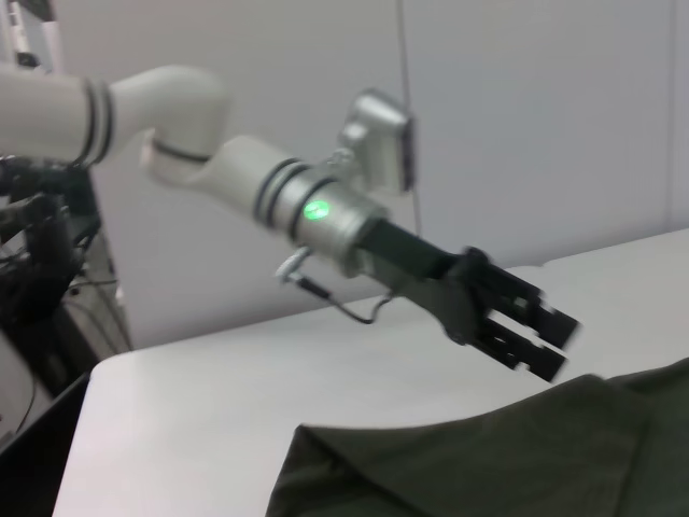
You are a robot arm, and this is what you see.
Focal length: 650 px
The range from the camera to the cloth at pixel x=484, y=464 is 494 mm.
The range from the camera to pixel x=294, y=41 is 778 mm.
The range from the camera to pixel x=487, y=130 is 868 mm.
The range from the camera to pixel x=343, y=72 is 802 mm.
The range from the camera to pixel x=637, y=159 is 935 mm.
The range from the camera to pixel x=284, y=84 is 791 mm.
